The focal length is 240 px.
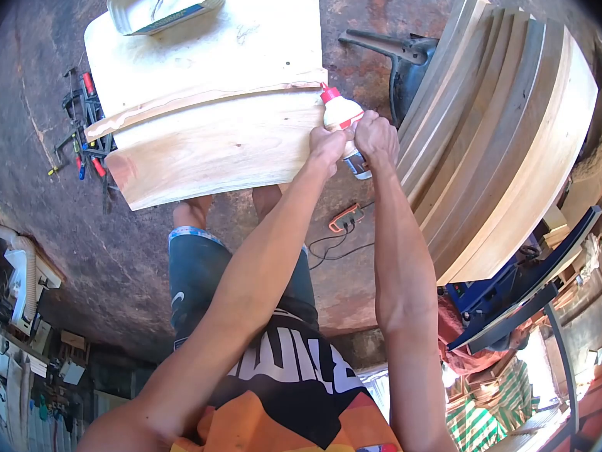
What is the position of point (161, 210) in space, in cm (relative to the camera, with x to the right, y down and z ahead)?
(-71.2, -8.8, 106.6)

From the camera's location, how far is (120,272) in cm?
133.4

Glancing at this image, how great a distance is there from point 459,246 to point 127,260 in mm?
1708

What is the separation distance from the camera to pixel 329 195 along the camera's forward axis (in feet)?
3.92

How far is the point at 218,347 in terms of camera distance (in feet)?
0.65

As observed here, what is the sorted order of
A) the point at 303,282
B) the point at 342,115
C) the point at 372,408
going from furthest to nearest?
the point at 303,282
the point at 342,115
the point at 372,408

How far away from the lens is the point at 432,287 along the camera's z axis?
24.5cm

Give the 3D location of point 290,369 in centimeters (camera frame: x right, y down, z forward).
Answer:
(-0.9, 14.3, 20.6)

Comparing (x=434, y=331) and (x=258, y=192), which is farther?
(x=258, y=192)

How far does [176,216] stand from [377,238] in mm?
469

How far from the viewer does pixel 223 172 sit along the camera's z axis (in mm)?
509

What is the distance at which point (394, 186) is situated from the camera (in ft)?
1.10

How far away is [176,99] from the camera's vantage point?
0.37 metres

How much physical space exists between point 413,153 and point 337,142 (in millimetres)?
203

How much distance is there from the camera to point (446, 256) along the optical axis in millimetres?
380

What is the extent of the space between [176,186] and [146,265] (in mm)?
1154

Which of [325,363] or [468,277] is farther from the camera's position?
[468,277]

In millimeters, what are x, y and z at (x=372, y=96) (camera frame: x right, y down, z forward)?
(292, -529, 842)

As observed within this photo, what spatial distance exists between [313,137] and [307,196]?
0.13 meters

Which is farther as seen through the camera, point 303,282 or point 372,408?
point 303,282

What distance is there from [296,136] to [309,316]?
383 mm

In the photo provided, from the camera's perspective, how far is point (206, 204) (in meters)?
0.70

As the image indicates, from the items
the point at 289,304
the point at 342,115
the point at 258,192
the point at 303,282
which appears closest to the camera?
the point at 342,115
